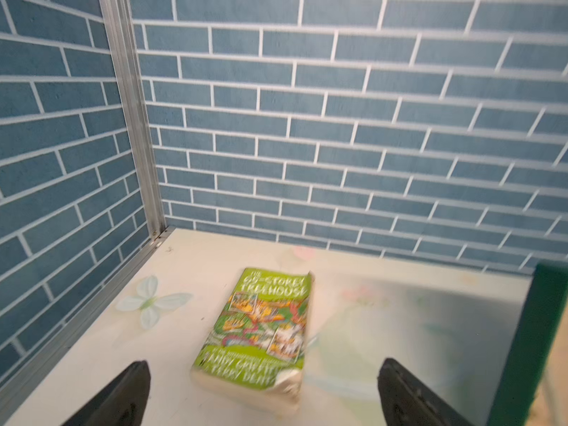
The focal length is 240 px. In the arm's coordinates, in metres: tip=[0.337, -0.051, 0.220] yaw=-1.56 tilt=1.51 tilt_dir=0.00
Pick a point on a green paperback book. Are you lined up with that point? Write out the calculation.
Green paperback book: pixel (247, 364)
Going straight down, the gripper lands: below the picture
Offset right in the picture ≈ -0.002 m
Offset up in the picture ≈ 0.109 m
Picture right, in the arm's axes = (cos(yaw), sin(yaw)) = (cos(-1.56), sin(-1.56)) = (0.011, -1.000)
Picture up, in the arm's axes = (-sin(yaw), cos(yaw)) = (1.000, 0.011)
Move = offset right · picture right + offset up · picture up = -0.002 · (0.011, -1.000) + 0.109 · (1.000, 0.011) = (0.109, 0.003) m
Target = tip + move = (0.337, -0.051) + (0.109, 0.003) = (0.446, -0.048) m
Length of the move = √(0.109² + 0.003²) = 0.109 m
Lined up (within 0.02 m)? 0.109 ≥ 0.02, so no
